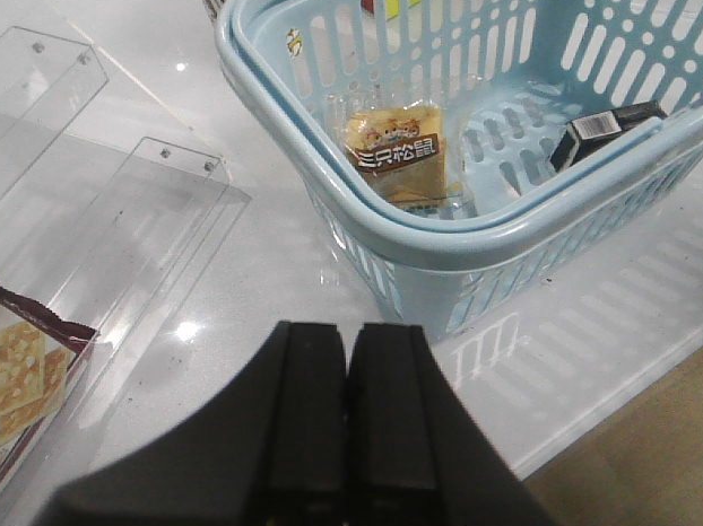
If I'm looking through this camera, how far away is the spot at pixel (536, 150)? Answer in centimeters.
Estimated at 47 centimeters.
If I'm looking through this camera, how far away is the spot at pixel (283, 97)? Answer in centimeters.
Estimated at 27 centimeters.
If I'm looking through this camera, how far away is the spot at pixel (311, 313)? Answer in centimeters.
Estimated at 42 centimeters.
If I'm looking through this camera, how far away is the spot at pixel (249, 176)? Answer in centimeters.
Estimated at 49 centimeters.
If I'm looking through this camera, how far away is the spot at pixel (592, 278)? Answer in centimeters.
Estimated at 41 centimeters.
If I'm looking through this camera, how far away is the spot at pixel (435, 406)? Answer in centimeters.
Estimated at 9 centimeters.
